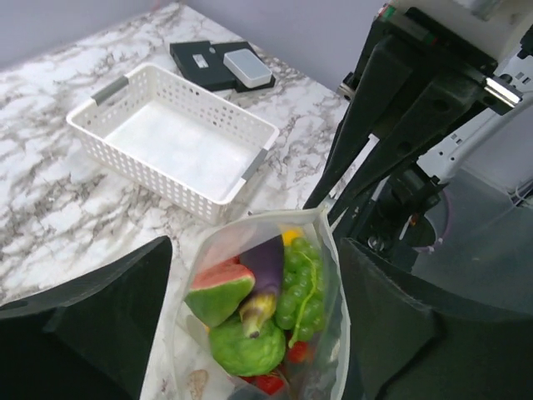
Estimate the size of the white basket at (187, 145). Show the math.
Physical size ≈ 29.7 cm
Opposite edges: (96, 93), (248, 178)
Size in the image = √((248 - 96)² + (178 - 93)²) = 174 px
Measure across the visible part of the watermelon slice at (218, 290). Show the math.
Physical size ≈ 4.2 cm
Opposite edges: (198, 274), (237, 305)
Size in the image = √((237 - 198)² + (305 - 274)²) = 50 px
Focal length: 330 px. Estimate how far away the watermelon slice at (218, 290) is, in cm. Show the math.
Depth = focal length · physical size / size in the image = 330 · 4.2 / 50 = 27.7 cm
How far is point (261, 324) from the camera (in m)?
0.241
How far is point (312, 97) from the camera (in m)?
0.816
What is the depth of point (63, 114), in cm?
61.2
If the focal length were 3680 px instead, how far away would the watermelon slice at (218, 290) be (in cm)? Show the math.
Depth = focal length · physical size / size in the image = 3680 · 4.2 / 50 = 309.1 cm
